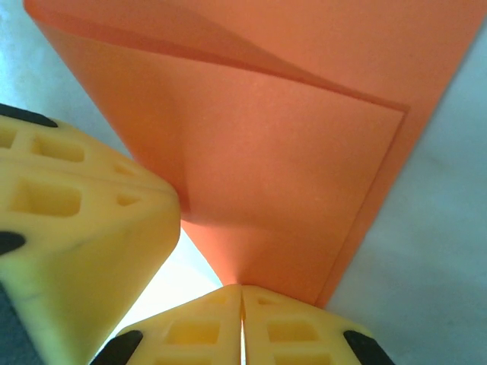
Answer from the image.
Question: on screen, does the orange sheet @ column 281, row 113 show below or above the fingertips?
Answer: above

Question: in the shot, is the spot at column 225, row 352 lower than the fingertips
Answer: yes

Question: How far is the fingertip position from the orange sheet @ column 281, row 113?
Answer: roughly 60 mm

